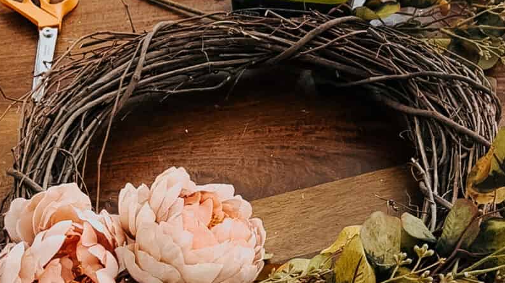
Q1. Exceeds 4.6 centimetres in width: the scissors blade at (44,59)? Yes or no?
A1. no

Q2. Distance from camera: which is greater, the scissors blade at (44,59) or the pink peony flower at (59,276)?
A2. the scissors blade

Q3. How far would I have to move to get from the scissors blade at (44,59) to the pink peony flower at (59,276) in a straight line?
A3. 42 centimetres

